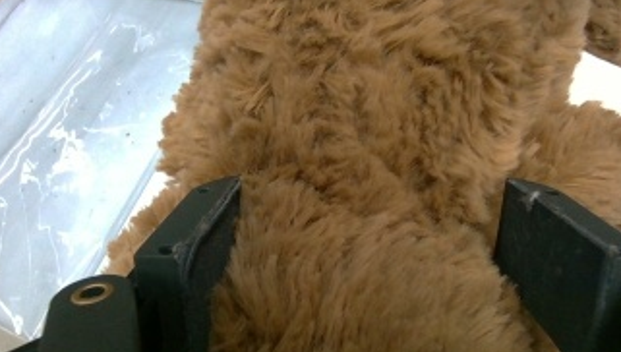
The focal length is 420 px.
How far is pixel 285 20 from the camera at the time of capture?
0.121 m

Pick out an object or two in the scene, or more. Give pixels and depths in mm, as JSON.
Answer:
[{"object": "bag", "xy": [43, 120], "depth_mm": 282}, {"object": "brown plush toy", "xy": [380, 140], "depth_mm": 102}]

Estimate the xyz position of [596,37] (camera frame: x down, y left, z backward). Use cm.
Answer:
(-6.3, -13.0, -18.2)

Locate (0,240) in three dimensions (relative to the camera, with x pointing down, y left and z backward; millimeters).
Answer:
(37, 176, -248)

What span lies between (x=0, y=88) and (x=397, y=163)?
316mm

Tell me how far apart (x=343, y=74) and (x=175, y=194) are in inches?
2.11

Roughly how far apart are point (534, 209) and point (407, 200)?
0.027 m

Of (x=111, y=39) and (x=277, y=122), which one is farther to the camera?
(x=111, y=39)

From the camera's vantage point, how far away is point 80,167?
26.0cm

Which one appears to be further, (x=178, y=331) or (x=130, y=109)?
(x=130, y=109)

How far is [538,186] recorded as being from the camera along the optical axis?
0.301ft

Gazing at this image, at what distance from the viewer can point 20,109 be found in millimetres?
291

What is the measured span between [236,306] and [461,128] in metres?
0.067

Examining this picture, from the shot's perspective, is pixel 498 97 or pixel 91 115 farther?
pixel 91 115

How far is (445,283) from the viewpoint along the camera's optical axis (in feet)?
0.288

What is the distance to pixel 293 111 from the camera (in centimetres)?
10.8

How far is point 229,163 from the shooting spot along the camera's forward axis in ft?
0.357

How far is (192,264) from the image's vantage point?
7.3cm
